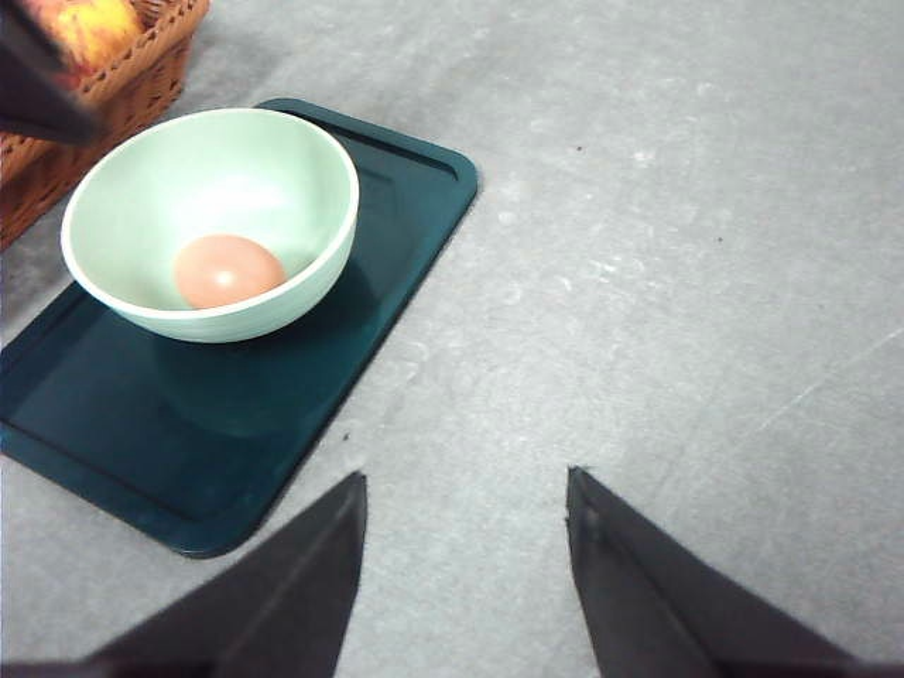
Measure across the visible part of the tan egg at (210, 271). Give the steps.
Physical size ≈ 4.8 cm
Opposite edges: (175, 282), (271, 255)
Apparent size = √((271 - 175)² + (282 - 255)²) = 100 px
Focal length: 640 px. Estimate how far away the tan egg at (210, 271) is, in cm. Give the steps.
Distance = focal length · physical size / apparent size = 640 · 4.8 / 100 = 30.7 cm
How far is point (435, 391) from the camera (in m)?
0.32
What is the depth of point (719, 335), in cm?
33.4
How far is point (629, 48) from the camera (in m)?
0.47
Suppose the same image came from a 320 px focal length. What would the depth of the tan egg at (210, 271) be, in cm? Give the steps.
Distance = focal length · physical size / apparent size = 320 · 4.8 / 100 = 15.4 cm
